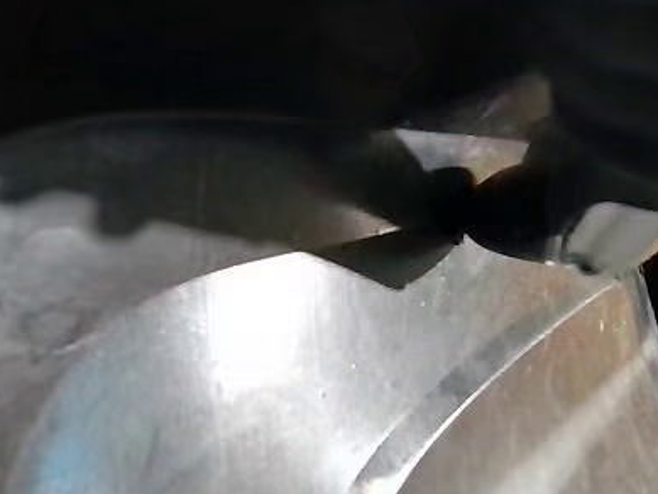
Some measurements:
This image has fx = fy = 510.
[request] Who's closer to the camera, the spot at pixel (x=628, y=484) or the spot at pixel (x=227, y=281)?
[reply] The spot at pixel (x=227, y=281) is nearer.
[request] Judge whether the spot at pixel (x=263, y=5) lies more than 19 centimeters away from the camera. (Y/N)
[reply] N
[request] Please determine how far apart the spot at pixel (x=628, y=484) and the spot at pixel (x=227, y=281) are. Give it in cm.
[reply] I'd say 15.7 centimeters.
